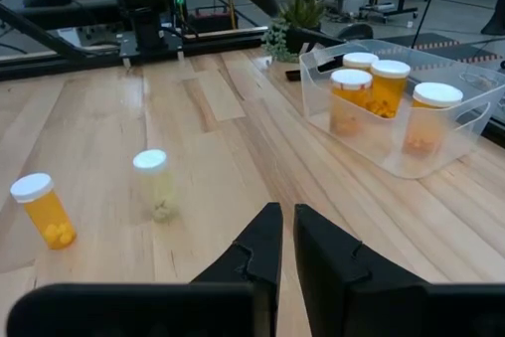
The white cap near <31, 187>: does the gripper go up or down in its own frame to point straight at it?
In the gripper frame, the vertical direction toward the white cap near <31, 187> is down.

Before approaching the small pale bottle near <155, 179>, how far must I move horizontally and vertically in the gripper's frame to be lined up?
Go 9.8 centimetres to the left and 5.4 centimetres down.

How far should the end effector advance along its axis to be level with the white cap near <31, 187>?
About 12.1 centimetres, forward only.

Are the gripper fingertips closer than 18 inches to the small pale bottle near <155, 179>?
Yep.

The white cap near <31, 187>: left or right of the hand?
Confirmed: left.

